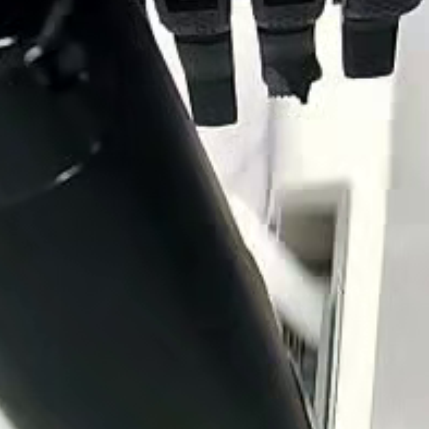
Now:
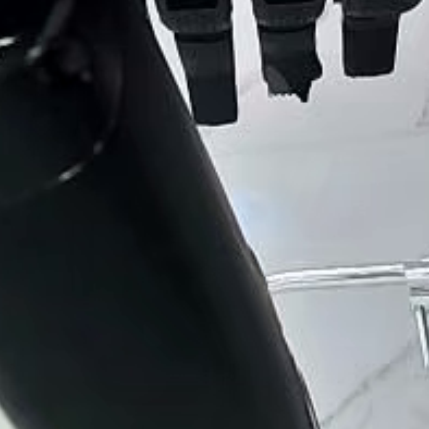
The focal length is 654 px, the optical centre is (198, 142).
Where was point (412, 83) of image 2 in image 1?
hidden
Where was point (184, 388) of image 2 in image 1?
on the gripper
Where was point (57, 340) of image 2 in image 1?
on the gripper
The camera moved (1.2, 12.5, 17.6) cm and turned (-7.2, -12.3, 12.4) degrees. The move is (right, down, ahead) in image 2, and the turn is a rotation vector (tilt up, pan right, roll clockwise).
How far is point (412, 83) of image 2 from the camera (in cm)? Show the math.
Match in image 1: hidden, so can't triangulate
Depth ≈ 66.0 cm
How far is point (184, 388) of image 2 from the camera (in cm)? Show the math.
Match in image 1: it moves with the camera, so can't triangulate
Depth ≈ 6.7 cm
